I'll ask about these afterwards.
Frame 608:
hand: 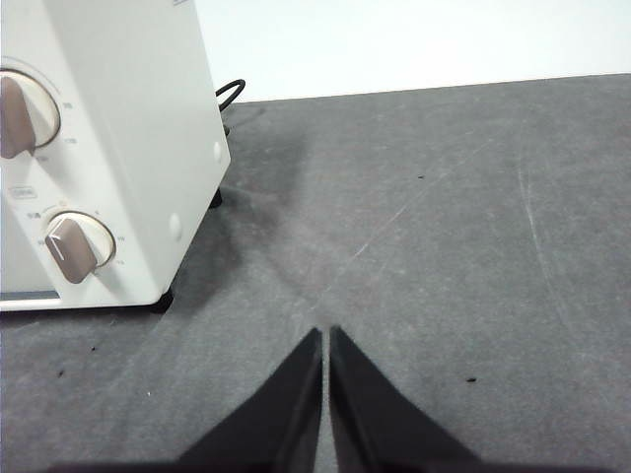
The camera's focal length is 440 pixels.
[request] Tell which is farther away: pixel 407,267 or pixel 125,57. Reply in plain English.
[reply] Checking pixel 407,267 against pixel 125,57, the farther from the camera turns out to be pixel 407,267.
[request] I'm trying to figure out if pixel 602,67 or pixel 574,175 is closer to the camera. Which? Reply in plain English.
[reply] Weighing pixel 602,67 against pixel 574,175 for camera distance, the nearer is pixel 574,175.
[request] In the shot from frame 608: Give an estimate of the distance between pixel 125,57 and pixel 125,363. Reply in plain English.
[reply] In the real scene, pixel 125,57 and pixel 125,363 are separated by 17.9 cm, point to point.
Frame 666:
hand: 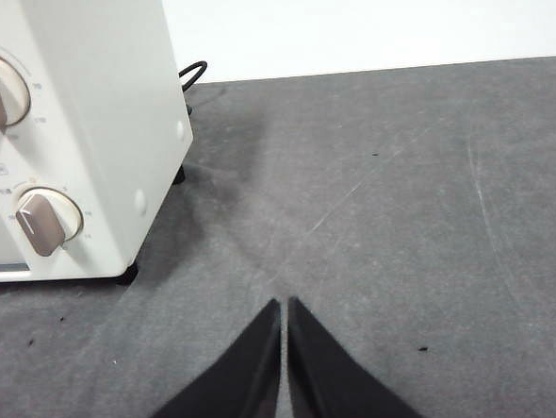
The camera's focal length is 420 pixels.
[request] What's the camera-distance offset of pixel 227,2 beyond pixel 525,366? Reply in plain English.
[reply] Taking pixel 525,366 as the reference, pixel 227,2 is farther away by 39.5 cm.
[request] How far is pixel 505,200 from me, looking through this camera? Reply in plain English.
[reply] The range from the camera to pixel 505,200 is 35.1 cm.
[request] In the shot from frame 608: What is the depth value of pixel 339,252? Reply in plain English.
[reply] The z-distance from the camera to pixel 339,252 is 35.1 cm.
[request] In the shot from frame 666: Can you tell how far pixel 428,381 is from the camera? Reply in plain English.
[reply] In camera coordinates, pixel 428,381 has a depth of 22.4 cm.
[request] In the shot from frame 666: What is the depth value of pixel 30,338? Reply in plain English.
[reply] From where the picture was taken, pixel 30,338 is about 27.5 cm away.
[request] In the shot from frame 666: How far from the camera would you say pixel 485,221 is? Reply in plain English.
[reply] The camera is separated from pixel 485,221 by 33.1 cm.
